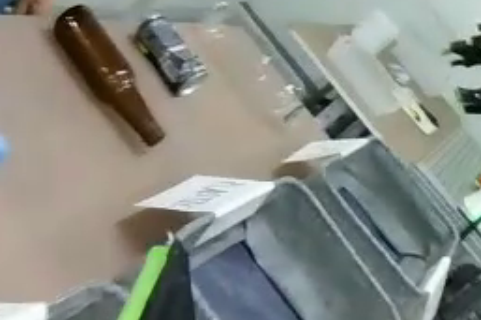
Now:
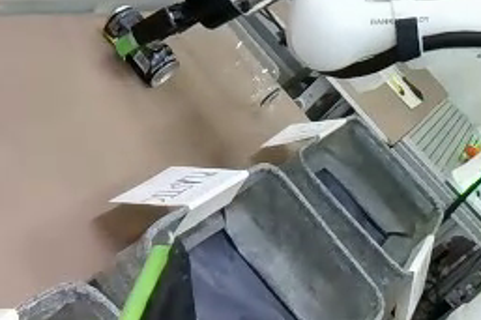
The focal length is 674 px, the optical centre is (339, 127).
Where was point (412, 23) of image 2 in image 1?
moved
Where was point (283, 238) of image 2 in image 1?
[302, 252]
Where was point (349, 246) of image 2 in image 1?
[367, 262]
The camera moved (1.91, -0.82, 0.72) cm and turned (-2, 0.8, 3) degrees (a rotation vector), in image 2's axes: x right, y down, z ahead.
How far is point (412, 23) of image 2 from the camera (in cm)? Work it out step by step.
Match in image 1: it moved, so can't triangulate
Estimated depth ≈ 71.5 cm
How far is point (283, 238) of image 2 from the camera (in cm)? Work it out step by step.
Match in image 1: (302, 252)
Lens distortion: small
With the camera's turn undone = (302, 252) rotated by (2, -0.8, -3) degrees = (299, 230)
Shift in x = 299 − 283 = 16 px
Pixels from centre = 299 − 339 = -40 px
Depth = (focal length × move right − pixels from centre × move ahead) ÷ shift = (674 × 1.91 − (-40) × 0.72) ÷ 16 = (1287.34 − (-28.8)) ÷ 16 = 1316.14 ÷ 16 = 82.3 cm
